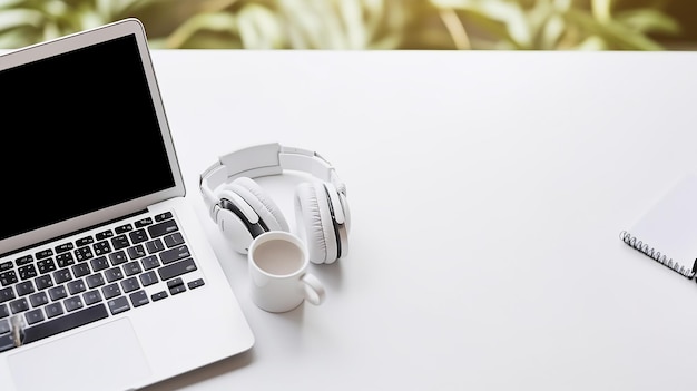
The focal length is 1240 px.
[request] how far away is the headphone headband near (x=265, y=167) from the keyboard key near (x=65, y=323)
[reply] Approximately 1 ft.
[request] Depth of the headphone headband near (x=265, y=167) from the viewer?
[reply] Approximately 5 ft.
